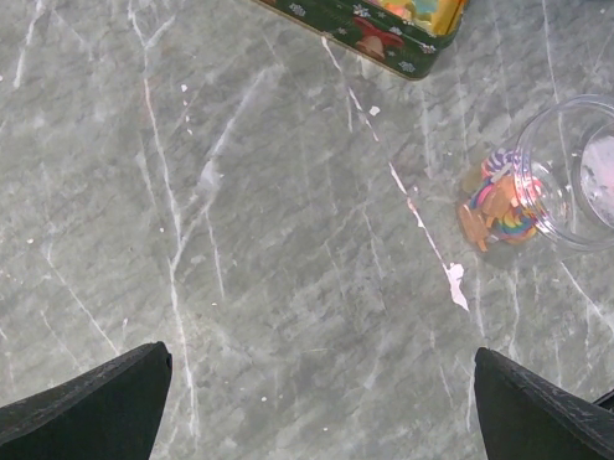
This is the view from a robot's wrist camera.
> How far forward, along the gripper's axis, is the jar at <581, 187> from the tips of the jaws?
about 23.0 cm
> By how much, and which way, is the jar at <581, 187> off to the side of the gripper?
right 18.0 cm
